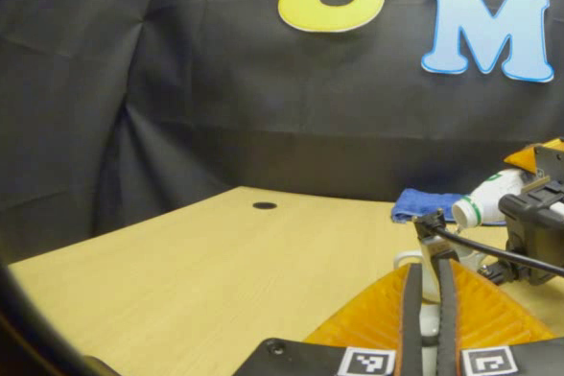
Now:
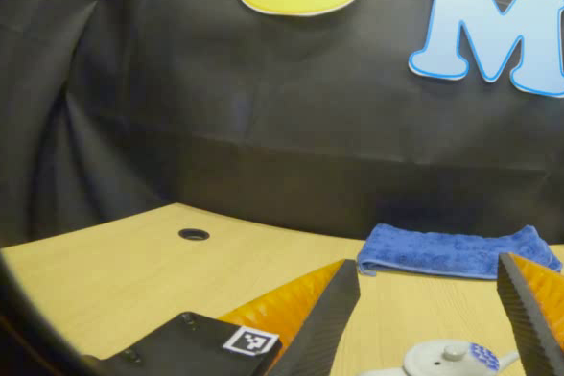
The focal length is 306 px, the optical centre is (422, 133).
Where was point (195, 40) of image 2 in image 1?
[247, 54]
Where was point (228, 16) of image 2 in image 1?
[274, 34]
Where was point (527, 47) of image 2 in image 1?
[515, 43]
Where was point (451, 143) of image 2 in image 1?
[459, 123]
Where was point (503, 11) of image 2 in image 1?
[494, 15]
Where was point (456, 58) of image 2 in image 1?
[457, 56]
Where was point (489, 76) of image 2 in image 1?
[485, 69]
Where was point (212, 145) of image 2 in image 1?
[272, 136]
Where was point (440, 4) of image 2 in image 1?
[443, 14]
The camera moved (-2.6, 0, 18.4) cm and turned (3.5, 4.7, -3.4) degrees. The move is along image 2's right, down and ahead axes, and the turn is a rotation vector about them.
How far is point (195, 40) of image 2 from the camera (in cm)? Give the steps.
Same point in image 1: (247, 54)
Lens distortion: too large to triangulate
Depth by eye ≈ 50.6 cm
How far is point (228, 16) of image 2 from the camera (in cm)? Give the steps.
Same point in image 1: (274, 34)
Lens distortion: too large to triangulate
Depth by eye ≈ 52.3 cm
